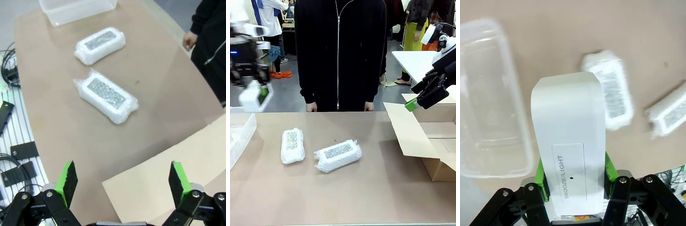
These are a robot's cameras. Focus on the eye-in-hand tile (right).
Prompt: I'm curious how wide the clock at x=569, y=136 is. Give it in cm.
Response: The clock at x=569, y=136 is approximately 4.4 centimeters in width.

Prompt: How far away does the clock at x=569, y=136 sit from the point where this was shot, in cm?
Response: The distance between the lens and the clock at x=569, y=136 is 10.8 centimeters.

